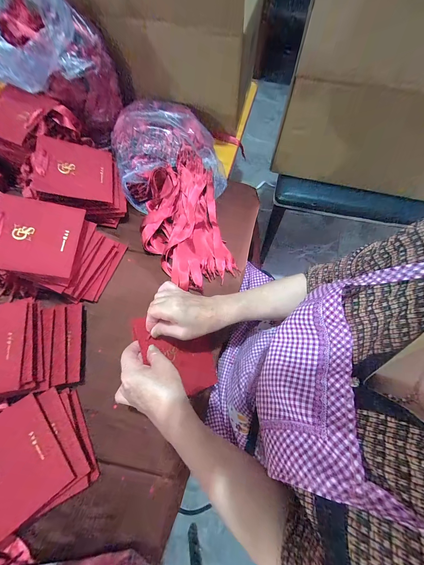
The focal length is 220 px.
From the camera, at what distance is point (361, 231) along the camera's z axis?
3.241 ft

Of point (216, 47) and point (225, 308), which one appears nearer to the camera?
point (225, 308)

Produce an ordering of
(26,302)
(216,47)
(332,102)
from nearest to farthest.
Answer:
(26,302), (332,102), (216,47)

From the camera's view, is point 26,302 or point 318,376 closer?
point 318,376

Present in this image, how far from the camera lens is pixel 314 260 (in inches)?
41.99

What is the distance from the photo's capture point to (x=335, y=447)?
0.188m

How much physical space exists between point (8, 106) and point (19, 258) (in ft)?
1.221

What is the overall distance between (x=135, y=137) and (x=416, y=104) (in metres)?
0.605

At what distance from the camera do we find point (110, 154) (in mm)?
524

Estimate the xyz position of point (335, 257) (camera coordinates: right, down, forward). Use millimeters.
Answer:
(594, -119, 1057)

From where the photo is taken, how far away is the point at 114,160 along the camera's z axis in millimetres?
521

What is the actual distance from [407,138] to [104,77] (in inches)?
30.12

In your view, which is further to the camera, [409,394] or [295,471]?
[295,471]

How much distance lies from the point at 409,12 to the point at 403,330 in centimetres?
42.7

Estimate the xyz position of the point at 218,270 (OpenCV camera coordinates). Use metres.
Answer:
(0.014, -0.025, 0.478)

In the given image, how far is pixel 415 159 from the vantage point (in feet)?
1.899

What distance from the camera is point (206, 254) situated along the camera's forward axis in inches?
18.89

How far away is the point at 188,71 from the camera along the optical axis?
81.8cm

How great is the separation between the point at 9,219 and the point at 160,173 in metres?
0.300

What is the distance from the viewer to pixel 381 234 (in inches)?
38.56

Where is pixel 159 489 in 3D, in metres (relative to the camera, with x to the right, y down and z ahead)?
(-0.082, 0.323, 0.339)

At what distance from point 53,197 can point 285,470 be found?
1.903 ft

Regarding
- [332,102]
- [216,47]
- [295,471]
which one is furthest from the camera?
[216,47]
